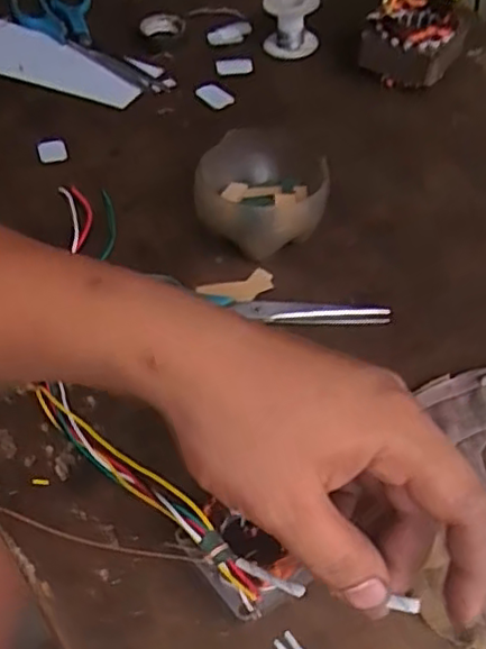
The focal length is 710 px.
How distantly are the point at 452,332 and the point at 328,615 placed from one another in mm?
219

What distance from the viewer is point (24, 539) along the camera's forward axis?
37.3 cm

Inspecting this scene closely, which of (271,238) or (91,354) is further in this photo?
(271,238)

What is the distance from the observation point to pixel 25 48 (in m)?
0.72

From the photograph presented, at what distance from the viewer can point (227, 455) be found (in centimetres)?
24.6

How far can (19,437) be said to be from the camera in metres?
0.42

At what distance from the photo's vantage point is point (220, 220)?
20.68 inches

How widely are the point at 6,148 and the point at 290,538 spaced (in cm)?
48.3

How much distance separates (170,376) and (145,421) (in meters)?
0.18

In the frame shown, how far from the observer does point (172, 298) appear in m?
0.27

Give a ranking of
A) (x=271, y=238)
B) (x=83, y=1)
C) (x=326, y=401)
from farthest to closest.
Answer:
(x=83, y=1), (x=271, y=238), (x=326, y=401)

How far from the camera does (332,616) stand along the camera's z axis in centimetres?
35.6

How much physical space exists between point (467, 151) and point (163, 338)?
460 millimetres

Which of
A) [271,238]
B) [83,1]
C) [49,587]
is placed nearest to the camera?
[49,587]

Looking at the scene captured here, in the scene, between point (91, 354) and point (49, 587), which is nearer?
point (91, 354)

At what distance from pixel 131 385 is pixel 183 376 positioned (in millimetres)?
26

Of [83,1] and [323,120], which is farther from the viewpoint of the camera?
[83,1]

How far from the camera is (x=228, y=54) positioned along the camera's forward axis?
726 mm

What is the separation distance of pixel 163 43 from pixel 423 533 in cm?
60.0

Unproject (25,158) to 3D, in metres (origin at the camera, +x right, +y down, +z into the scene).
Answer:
(-0.186, -0.136, 0.617)

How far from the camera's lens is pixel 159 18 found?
0.73 m

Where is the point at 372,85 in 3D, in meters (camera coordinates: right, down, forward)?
(0.114, -0.211, 0.695)

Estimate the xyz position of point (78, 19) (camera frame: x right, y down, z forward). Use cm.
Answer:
(-16.7, -29.6, 74.7)
